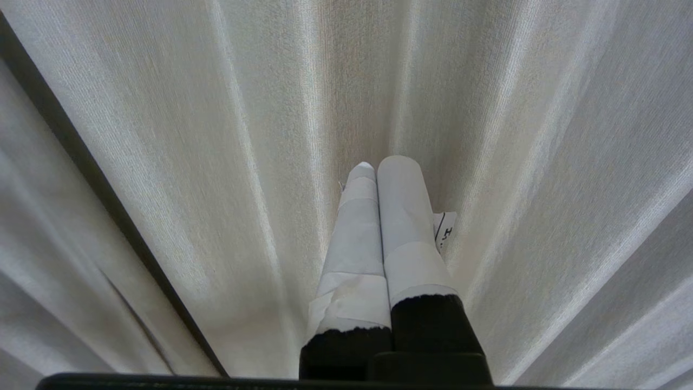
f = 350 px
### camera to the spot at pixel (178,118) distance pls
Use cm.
About 11.9 cm

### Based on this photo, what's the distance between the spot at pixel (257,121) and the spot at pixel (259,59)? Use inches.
About 0.8 in

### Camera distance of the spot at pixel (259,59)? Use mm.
About 110 mm

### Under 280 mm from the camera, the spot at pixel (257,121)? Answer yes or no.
Yes

